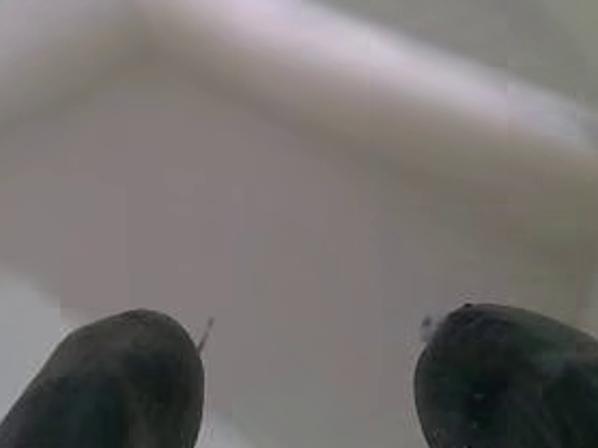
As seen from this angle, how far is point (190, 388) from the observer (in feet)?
0.298

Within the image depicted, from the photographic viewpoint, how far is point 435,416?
9.4 centimetres

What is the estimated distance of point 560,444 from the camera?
67mm

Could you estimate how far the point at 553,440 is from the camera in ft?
0.222

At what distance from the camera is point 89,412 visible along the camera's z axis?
6.8 centimetres

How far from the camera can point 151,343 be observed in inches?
3.26

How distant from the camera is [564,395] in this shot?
0.228 feet

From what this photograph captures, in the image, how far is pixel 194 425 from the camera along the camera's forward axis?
9.3 cm
